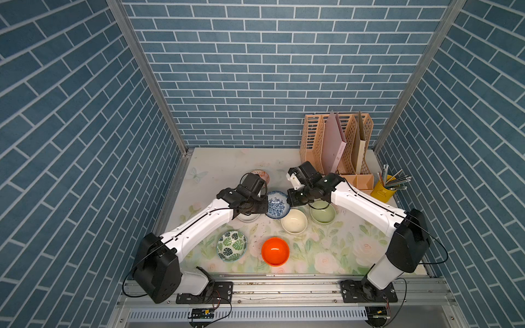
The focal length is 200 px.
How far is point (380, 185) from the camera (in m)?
0.943
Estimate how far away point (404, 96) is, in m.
0.977
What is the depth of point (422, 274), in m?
0.812
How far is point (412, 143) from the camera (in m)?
0.954
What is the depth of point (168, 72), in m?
0.904
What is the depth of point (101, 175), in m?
0.659
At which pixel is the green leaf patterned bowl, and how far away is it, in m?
(231, 245), 0.860 m
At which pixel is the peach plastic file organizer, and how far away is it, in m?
(312, 140), 1.146 m
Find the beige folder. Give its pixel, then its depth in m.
(358, 149), 0.896 m
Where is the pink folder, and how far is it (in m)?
(333, 138), 1.000 m
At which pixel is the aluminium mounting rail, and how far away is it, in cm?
(249, 290), 77.2 cm
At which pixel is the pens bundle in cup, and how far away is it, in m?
(397, 181), 0.950 m
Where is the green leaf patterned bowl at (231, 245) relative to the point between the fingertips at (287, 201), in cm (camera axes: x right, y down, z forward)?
-23.5, 19.3, 2.5
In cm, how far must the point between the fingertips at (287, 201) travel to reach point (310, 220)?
19.1
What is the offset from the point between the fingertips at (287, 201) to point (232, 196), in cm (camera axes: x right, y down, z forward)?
-17.7, -5.4, -25.3
